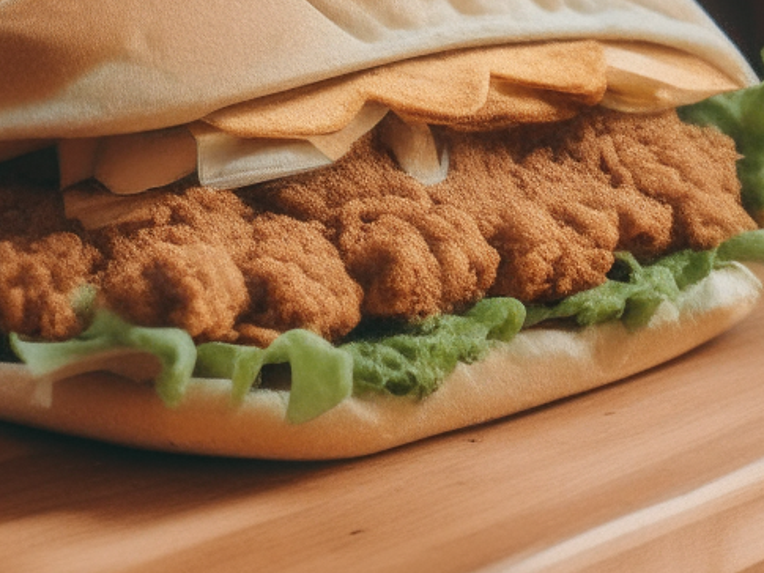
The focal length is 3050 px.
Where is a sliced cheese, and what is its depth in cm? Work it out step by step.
Pixel: (382, 104)
Edges: (63, 177), (731, 79)
Size in pixels = sqrt((731 - 63)^2 + (177 - 79)^2) = 675 px
Actual size ≈ 15.4 cm
Depth = focal length * actual size / size in pixels = 3050 * 15.4 / 675 = 69.6 cm
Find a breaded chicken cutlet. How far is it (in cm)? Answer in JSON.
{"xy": [273, 232], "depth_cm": 67.4}
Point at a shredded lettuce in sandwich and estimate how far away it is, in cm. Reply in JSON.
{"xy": [500, 323], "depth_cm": 68.2}
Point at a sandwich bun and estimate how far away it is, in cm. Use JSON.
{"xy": [348, 419], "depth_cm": 65.6}
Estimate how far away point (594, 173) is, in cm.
73.5
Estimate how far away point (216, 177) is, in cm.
67.2
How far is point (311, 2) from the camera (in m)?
0.708
